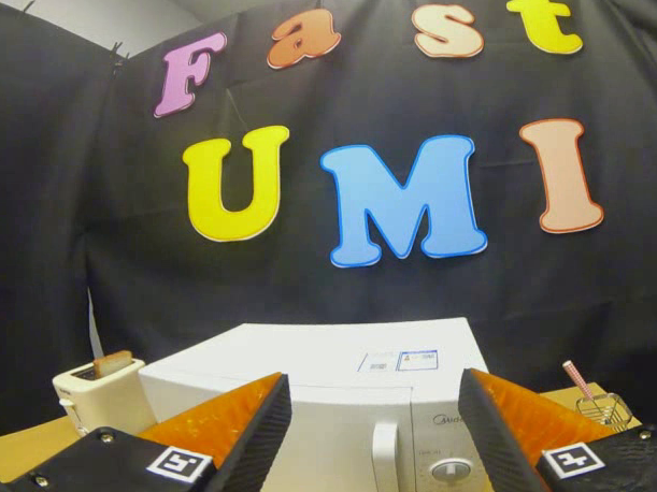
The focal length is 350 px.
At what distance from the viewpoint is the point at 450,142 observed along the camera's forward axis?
702mm

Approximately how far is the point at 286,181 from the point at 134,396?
0.644 metres

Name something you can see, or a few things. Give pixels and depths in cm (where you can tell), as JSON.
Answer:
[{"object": "white microwave", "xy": [336, 419], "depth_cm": 30.8}, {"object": "round dial", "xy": [452, 471], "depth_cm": 26.4}, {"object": "white toaster", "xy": [99, 392], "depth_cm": 47.8}, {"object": "vertical handle", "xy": [384, 467], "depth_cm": 26.5}, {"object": "glass", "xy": [606, 406]}]

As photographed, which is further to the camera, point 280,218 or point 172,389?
point 280,218

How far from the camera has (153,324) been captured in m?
0.921

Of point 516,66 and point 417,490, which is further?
point 516,66

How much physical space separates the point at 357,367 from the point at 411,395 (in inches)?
4.00

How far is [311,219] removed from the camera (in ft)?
2.599

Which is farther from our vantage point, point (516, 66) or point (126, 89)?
point (126, 89)

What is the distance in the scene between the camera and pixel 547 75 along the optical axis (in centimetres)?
63.3

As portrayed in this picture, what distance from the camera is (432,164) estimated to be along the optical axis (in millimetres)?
712

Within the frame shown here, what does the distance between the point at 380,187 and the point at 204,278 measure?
51.1 cm

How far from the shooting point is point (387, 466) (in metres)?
0.264

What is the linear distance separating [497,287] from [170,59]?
1.272 metres

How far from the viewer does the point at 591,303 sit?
590 mm

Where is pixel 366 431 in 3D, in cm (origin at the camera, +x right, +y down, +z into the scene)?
(3.0, 20.6, 29.6)

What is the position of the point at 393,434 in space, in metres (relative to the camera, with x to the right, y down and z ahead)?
(0.053, 0.199, 0.276)

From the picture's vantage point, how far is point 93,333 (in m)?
0.975
